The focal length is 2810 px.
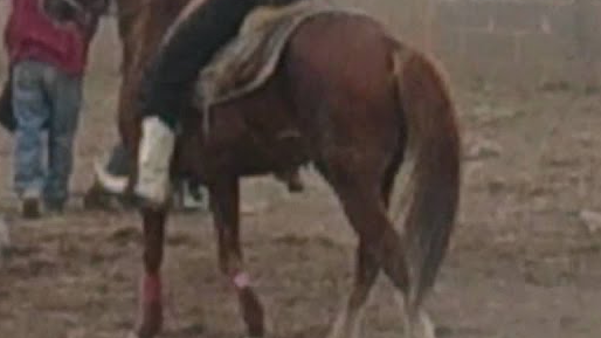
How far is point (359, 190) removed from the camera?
9331 millimetres

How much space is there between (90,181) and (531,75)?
5008 mm

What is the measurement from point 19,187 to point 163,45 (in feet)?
11.6

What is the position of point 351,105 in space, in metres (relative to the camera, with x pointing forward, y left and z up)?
(9.28, -0.17, 0.21)

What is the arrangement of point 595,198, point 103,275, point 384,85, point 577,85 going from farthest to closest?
point 577,85, point 595,198, point 103,275, point 384,85

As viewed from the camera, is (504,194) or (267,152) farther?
(504,194)

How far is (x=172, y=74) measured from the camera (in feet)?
31.9

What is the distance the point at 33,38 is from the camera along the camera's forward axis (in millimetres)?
12995

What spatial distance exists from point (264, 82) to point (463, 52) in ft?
31.1

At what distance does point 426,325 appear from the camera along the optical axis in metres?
9.49

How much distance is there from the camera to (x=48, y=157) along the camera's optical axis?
44.3 ft

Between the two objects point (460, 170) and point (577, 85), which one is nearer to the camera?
point (460, 170)

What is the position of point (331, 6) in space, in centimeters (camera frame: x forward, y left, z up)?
(964, -11, 56)

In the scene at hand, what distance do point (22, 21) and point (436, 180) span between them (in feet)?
13.7

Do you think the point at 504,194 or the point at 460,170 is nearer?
the point at 460,170

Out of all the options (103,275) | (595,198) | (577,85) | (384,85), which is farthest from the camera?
(577,85)

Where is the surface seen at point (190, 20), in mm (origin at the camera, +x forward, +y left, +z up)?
(9747, 383, 515)

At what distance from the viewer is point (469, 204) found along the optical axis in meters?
14.0

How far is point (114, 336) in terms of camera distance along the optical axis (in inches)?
408

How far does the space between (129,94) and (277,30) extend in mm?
801

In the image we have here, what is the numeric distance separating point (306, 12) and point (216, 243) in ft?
6.42

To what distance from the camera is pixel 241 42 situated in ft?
31.5

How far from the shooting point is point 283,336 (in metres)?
10.3
